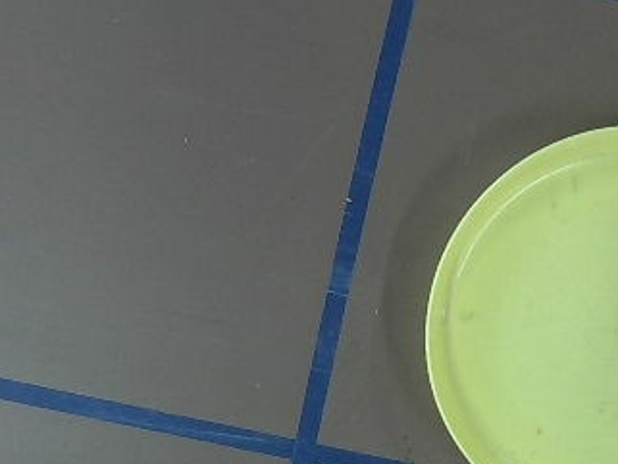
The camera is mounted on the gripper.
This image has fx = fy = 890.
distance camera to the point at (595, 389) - 40.9 centimetres
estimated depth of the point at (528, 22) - 41.2 centimetres
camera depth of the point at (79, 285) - 41.0 centimetres
